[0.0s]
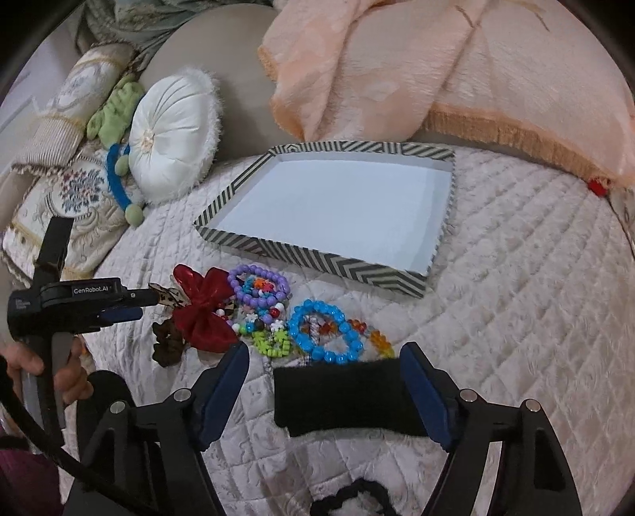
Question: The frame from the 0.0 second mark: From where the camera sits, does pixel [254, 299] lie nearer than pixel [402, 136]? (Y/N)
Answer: Y

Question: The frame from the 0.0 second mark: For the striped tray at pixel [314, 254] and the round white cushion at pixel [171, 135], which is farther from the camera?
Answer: round white cushion

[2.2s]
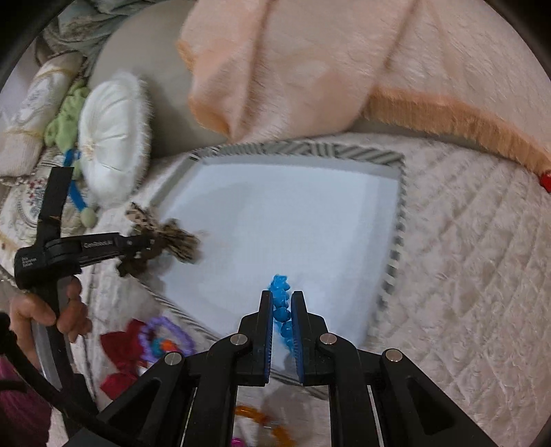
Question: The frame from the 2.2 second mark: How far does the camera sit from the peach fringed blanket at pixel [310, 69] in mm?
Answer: 212

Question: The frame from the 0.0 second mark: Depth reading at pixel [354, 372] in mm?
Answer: 145

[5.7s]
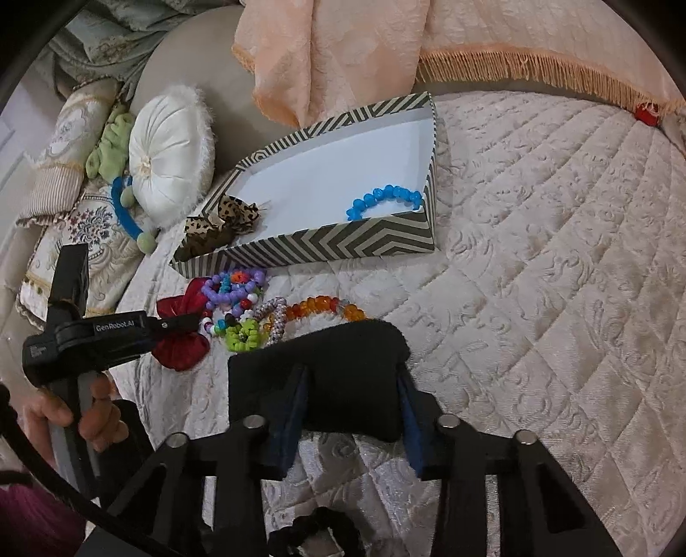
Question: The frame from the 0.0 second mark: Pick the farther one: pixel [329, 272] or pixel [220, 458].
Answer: pixel [329, 272]

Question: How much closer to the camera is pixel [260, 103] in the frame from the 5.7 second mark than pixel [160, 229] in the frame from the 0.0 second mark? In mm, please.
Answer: 92

